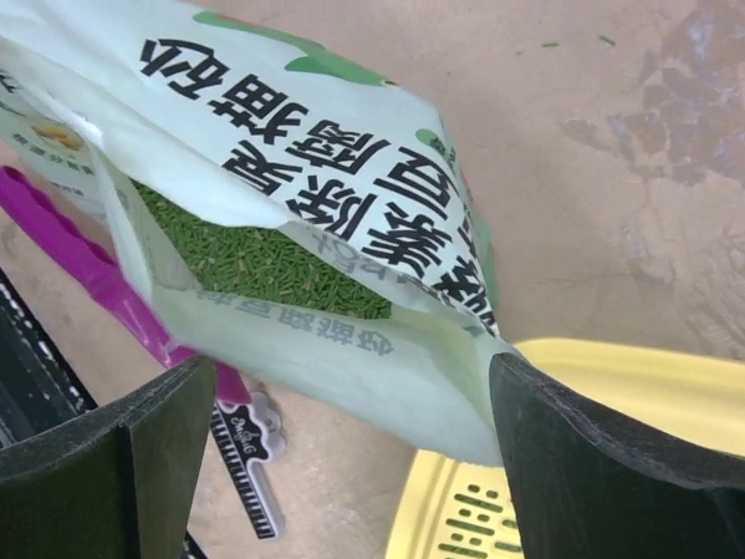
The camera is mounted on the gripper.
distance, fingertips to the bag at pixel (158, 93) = 0.102 metres
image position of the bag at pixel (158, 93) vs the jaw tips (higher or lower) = higher
